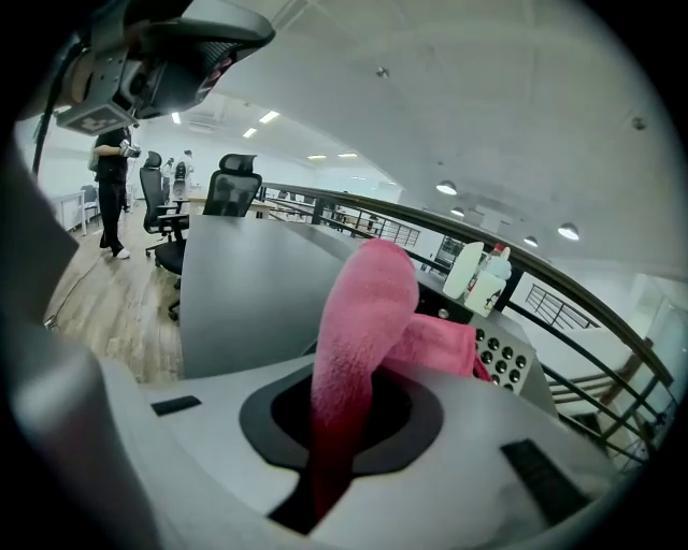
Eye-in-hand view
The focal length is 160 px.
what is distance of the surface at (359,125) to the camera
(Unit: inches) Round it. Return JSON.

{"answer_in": 99}

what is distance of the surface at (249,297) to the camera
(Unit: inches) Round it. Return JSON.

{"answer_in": 9}

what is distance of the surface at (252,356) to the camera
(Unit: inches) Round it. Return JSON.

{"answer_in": 6}

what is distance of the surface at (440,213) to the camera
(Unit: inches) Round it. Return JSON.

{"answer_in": 245}

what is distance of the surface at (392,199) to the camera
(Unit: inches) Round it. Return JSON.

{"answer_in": 212}

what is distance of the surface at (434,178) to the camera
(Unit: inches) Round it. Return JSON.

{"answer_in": 189}

